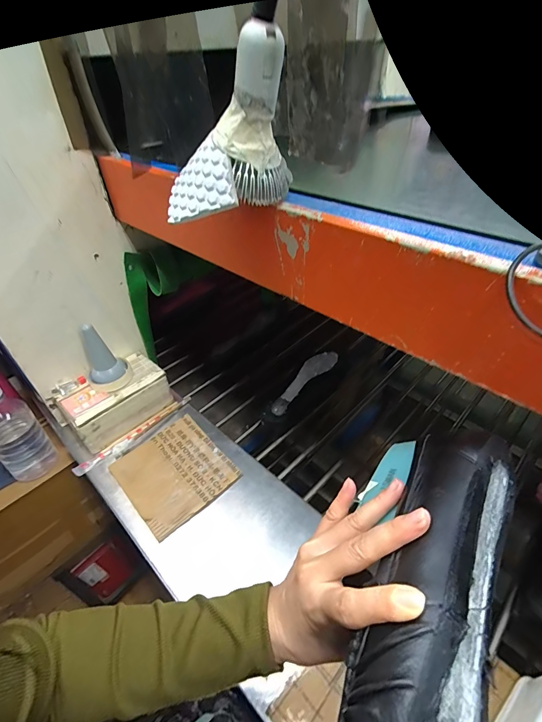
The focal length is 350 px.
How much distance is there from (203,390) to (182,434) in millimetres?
212

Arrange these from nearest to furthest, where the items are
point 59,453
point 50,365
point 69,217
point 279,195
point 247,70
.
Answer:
point 247,70
point 279,195
point 69,217
point 50,365
point 59,453

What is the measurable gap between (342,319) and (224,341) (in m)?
0.616

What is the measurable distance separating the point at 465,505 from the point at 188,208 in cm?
32.6

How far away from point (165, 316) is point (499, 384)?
947mm

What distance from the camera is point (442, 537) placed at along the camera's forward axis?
8.12 inches

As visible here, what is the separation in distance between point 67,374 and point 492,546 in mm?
745

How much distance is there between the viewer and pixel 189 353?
3.282 ft

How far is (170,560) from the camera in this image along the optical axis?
1.812 feet

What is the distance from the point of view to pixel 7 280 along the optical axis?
579 millimetres

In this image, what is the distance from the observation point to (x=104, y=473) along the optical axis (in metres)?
0.672

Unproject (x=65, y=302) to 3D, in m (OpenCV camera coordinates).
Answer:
(-0.377, -0.107, 0.644)

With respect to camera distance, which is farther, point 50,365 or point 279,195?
point 50,365

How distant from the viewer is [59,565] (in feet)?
2.917

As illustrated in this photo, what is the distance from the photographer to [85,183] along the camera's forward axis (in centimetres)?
58.3

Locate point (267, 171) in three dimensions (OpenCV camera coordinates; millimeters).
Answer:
(-4, -174, 323)

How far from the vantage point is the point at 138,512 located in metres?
0.598

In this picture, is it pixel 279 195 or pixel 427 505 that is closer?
pixel 427 505

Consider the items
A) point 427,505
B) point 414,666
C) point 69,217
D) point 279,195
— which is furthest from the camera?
point 69,217

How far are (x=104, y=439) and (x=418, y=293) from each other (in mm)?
654

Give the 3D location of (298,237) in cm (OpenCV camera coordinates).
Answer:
(2.7, -12.2, 34.8)

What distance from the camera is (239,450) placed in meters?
0.696
